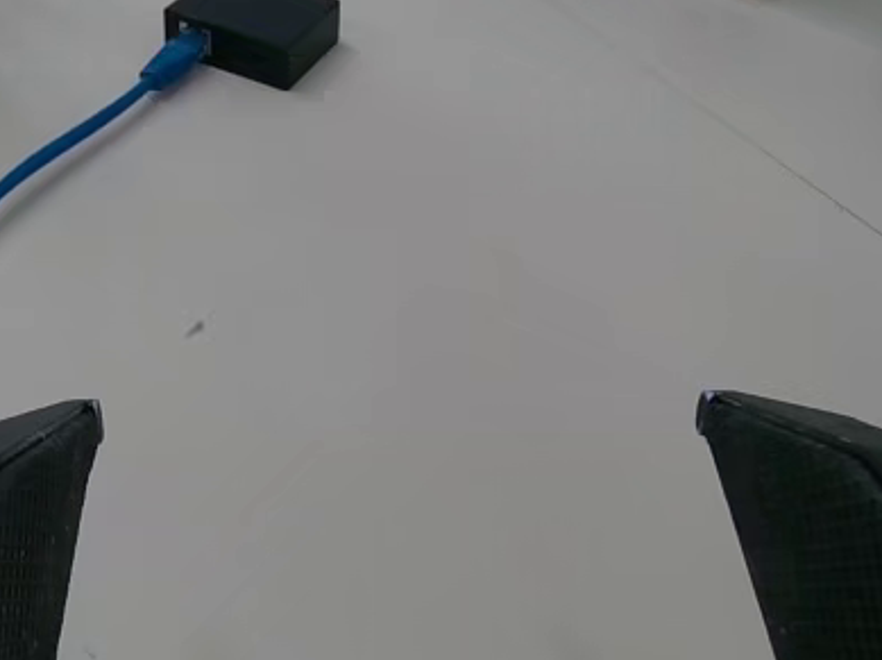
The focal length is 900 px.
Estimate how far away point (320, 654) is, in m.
0.180
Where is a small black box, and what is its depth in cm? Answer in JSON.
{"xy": [270, 28], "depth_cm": 32.7}
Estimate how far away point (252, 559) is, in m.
0.196
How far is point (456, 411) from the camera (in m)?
0.230
